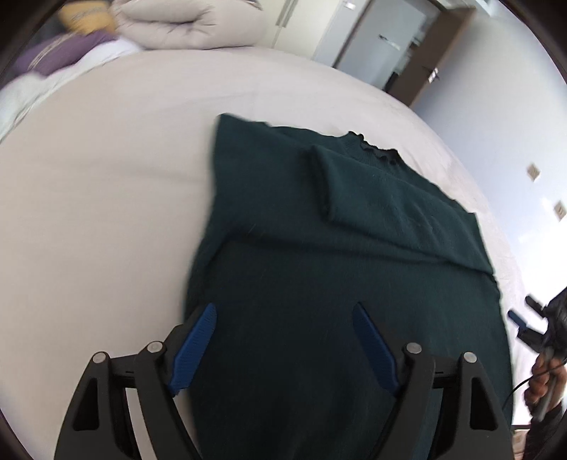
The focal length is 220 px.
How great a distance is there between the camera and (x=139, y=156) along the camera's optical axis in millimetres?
164

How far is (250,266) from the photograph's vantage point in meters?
0.124

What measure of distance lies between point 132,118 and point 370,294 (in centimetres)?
32.7

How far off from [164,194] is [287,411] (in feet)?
0.558

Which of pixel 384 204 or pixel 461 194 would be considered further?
pixel 461 194

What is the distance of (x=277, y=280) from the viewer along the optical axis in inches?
4.93

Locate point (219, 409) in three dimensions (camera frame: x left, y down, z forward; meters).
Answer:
(0.031, 0.079, 0.079)

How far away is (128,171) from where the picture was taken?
0.151m

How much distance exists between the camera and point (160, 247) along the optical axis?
0.127 metres

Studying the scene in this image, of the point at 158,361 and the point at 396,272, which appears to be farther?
the point at 396,272

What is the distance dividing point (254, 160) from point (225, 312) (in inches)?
5.08

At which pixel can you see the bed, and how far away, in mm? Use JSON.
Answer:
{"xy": [106, 195], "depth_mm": 132}

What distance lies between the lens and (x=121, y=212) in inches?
5.10

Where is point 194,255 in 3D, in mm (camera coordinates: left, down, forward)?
(57, 7, 131)

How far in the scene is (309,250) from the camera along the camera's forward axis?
0.472ft

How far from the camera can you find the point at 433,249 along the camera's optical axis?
198 millimetres

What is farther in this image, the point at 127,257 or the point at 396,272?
the point at 396,272

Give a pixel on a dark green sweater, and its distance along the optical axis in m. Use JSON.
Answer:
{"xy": [337, 283], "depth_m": 0.137}

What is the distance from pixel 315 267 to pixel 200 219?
88 millimetres
